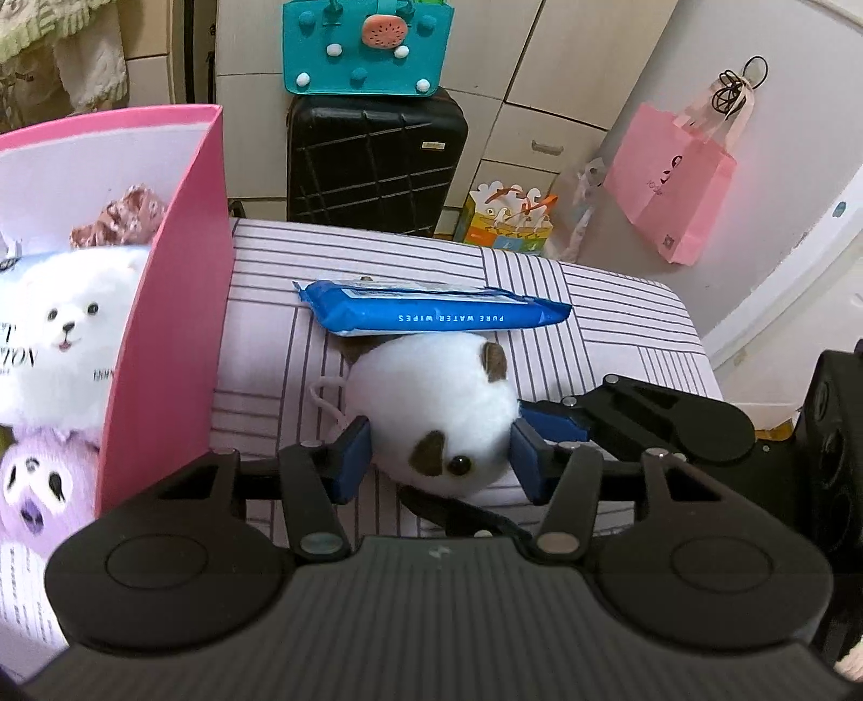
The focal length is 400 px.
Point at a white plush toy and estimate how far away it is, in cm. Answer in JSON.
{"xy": [437, 409], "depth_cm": 14.5}
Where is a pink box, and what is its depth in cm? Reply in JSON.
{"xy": [168, 323], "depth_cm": 11.8}
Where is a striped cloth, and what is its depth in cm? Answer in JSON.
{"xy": [593, 302], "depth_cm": 31.4}
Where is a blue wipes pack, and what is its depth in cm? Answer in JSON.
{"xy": [431, 310], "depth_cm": 17.2}
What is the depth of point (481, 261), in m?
0.300
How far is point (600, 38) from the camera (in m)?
0.745
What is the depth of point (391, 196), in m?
0.832
